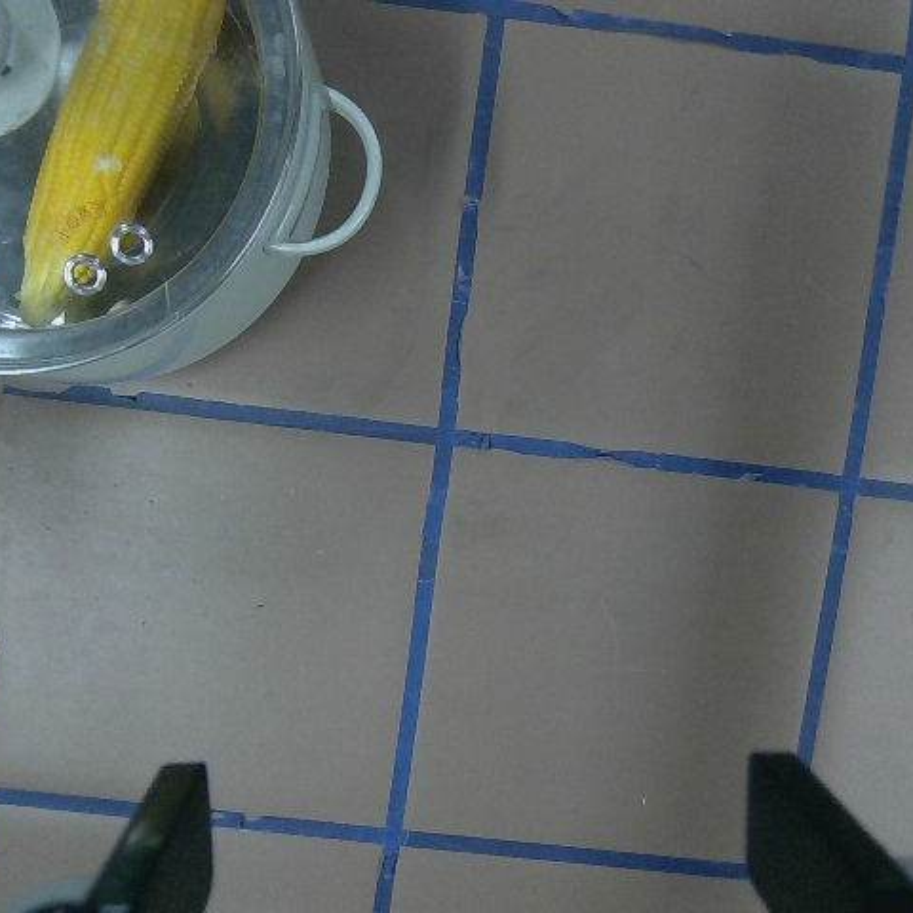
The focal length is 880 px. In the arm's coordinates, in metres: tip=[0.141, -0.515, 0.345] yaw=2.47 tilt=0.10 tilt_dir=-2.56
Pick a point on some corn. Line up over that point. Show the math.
Corn: at (147, 52)
Spot straight below the gripper: (412, 547)
Error right in the picture ≈ -0.115 m
Error up in the picture ≈ 0.233 m
Picture right, in the arm's axes = (cos(yaw), sin(yaw)) = (cos(2.47), sin(2.47)) = (-0.783, 0.622)
Picture up, in the arm's axes = (-sin(yaw), cos(yaw)) = (-0.622, -0.783)
Move = error right * picture right + error up * picture up = -0.115 * (-0.783, 0.622) + 0.233 * (-0.622, -0.783) = (-0.055, -0.254) m
Target = tip + move = (0.141, -0.515) + (-0.055, -0.254) = (0.086, -0.769) m
Length of the move = sqrt((-0.055)^2 + (-0.254)^2) = 0.260 m
Lined up before moving (within 0.02 m)? 0.260 >= 0.02, so no
